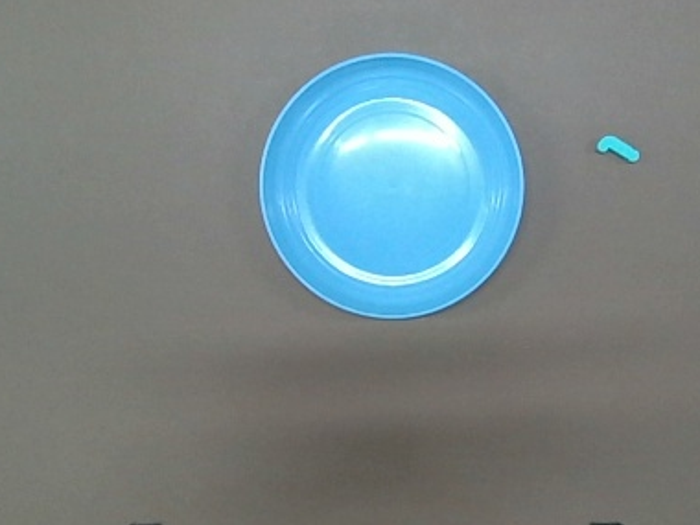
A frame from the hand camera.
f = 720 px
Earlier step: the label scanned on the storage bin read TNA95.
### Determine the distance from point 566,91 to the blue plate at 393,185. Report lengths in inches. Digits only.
6.0

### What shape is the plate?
The plate is round.

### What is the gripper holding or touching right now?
Nothing.

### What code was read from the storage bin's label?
The storage bin's label read TNA95.

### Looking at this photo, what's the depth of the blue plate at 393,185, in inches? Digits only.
21.7

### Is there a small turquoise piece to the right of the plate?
Yes, there is.

